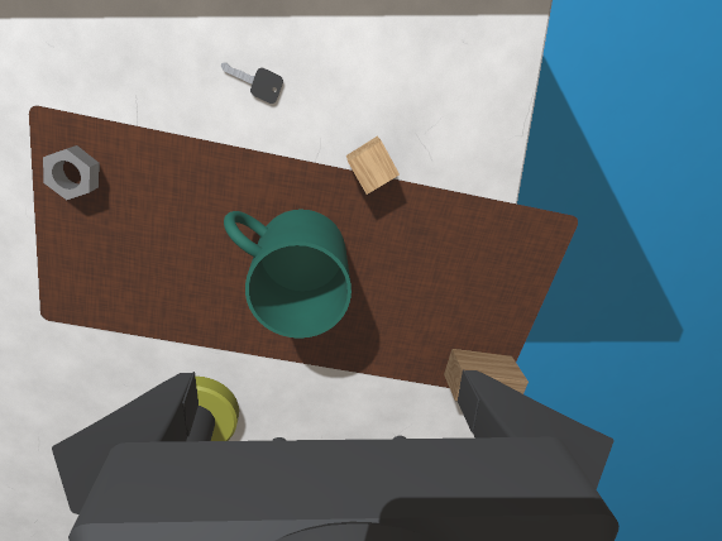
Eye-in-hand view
How far are the fingers' ends from the block @ (x=484, y=364)? Use centimeters. Reply in plain English.
approx 35.0 cm
Which way is point (x=211, y=391), left or right of the gripper jaws? Reply in plain English.
left
need the TCP aimed at the nut @ (x=60, y=177), camera frame up or down? Reply in plain English.
In the picture, up.
Which way and how far, on each of its three axes, should the hand travel to reach the block @ (x=372, y=164)? Use centimeters. Reply in plain English.
The move is 4.8 cm to the right, 3.7 cm up and 25.5 cm forward.
how much to nudge the hand left or right for the key @ (x=259, y=82)
Use centimeters. Reply in plain English.
4.4 cm to the left to line up with the key @ (x=259, y=82).
Should the hand be moved left or right to match up with the nut @ (x=60, y=177)? Reply in plain English.
Pretty sure it's left.
How far is the mug @ (x=295, y=273) displaced sideways from the gripper fingers? Use centimeters. Reply in plain English.
1.9 cm to the left, roughly.
